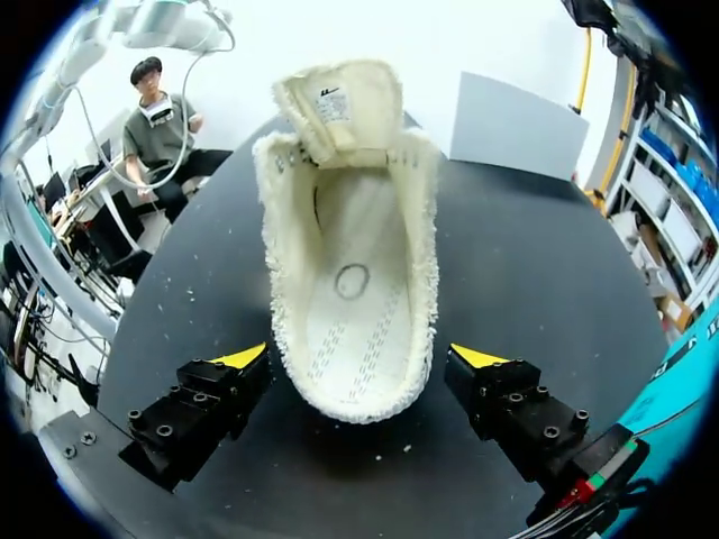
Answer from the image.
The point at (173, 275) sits 7.0 inches from the camera.
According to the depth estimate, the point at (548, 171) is 12.0 inches from the camera.
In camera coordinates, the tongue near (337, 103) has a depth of 5.4 inches.
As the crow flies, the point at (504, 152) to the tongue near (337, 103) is 11.7 inches.
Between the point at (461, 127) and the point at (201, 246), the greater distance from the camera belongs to the point at (461, 127).
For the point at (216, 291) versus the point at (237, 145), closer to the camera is the point at (216, 291).
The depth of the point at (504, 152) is 11.5 inches.
